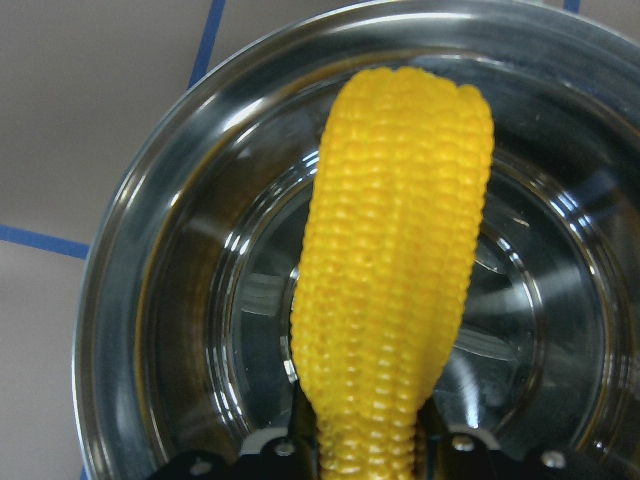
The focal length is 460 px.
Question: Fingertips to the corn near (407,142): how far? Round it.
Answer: The gap is 4 in.

